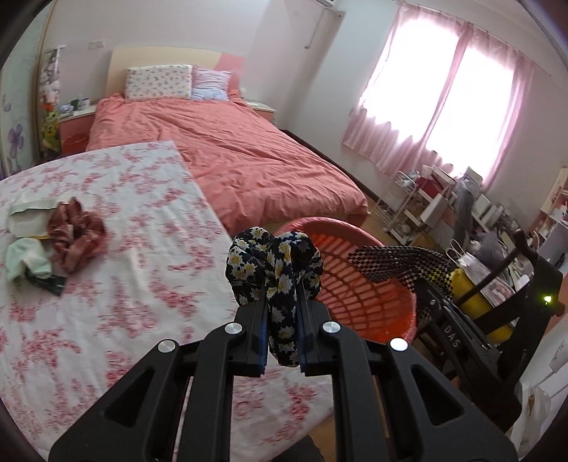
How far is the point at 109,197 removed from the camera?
10.04 inches

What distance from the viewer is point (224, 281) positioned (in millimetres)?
235

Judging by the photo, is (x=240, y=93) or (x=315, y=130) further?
(x=315, y=130)

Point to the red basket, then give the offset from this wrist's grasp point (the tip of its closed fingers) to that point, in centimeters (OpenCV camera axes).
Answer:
[355, 284], offset (16.1, 8.2, 33.0)

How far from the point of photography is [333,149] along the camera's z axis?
107.12 inches

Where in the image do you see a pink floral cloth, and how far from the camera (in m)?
(124, 284), 0.182 m

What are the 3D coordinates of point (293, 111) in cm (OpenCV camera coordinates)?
(16.2, -185.7, 300.4)

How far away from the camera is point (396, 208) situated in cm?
214.8

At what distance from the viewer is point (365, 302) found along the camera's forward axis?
17.31 inches

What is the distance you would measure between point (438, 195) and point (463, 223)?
2.120 feet

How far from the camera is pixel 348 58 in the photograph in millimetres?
2129

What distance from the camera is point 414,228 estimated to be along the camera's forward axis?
1.83 meters

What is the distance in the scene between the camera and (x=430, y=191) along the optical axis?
5.184 feet

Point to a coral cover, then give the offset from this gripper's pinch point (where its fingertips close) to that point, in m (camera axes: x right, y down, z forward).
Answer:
(231, 156), offset (-0.261, -0.412, 0.906)

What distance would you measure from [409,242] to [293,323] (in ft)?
6.75

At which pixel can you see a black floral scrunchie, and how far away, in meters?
(275, 265), 0.106 meters

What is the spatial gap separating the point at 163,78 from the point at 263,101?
1480mm

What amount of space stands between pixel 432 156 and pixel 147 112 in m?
2.60

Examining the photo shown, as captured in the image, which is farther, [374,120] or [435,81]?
[374,120]

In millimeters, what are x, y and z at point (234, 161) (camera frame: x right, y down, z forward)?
(-237, -339, 1005)

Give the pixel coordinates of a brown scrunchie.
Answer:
[75, 235]

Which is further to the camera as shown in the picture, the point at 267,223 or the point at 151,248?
the point at 267,223
